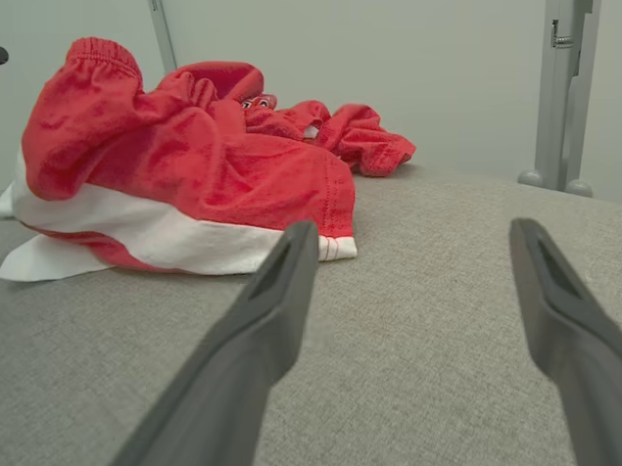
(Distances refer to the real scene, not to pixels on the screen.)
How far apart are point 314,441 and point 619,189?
55.7 cm

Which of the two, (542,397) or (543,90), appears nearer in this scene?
(542,397)

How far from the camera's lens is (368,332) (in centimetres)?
22.6

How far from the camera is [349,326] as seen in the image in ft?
0.760

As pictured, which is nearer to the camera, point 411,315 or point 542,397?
point 542,397

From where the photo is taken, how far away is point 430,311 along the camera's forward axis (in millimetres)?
230

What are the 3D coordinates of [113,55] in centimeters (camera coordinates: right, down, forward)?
(-11.4, -10.4, 29.6)

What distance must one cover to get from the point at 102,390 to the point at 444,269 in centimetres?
16.9

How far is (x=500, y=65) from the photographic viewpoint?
0.607m

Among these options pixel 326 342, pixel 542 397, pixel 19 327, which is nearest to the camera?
pixel 542 397

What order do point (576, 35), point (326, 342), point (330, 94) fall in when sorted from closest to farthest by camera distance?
point (326, 342) → point (576, 35) → point (330, 94)

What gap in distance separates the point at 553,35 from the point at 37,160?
55.2cm

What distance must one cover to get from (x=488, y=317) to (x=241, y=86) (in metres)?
0.257

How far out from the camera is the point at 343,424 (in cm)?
18.6

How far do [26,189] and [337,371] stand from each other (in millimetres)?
196

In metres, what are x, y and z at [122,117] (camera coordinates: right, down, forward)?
(-0.100, -0.063, 0.279)

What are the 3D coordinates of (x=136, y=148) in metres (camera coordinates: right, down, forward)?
(-0.097, -0.048, 0.291)

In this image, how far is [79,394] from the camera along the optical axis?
0.754 ft

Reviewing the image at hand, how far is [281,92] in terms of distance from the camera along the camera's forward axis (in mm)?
946

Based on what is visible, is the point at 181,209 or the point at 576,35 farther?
the point at 576,35

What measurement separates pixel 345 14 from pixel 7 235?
57.8cm

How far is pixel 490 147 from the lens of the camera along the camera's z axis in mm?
669

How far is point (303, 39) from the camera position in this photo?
0.850 meters
